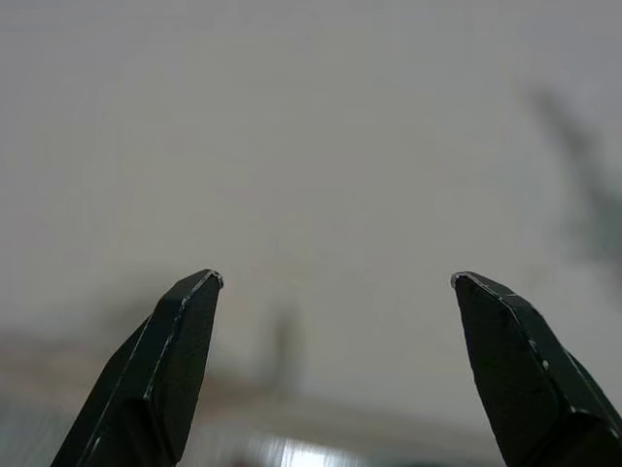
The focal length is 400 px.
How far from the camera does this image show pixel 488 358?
0.09 m

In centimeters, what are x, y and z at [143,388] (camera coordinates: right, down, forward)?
(-2.8, 2.6, 6.5)

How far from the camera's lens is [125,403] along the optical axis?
64 mm

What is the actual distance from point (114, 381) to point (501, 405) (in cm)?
7.5

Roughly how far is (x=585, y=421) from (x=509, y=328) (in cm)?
2.1

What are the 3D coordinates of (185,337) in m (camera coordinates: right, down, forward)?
(-0.026, 0.021, 0.080)

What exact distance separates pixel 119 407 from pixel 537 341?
74 mm

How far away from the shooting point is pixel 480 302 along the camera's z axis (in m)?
0.09

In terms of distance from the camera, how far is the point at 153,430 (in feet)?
0.22

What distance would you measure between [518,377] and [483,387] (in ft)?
0.05

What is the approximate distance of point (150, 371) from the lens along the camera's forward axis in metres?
0.07

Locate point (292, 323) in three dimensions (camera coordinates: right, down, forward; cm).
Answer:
(-1.4, 6.3, 27.1)

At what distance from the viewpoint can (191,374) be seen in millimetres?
83

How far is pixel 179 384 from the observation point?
7.6cm

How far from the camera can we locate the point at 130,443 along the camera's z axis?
6.5 cm

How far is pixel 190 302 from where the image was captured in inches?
3.32
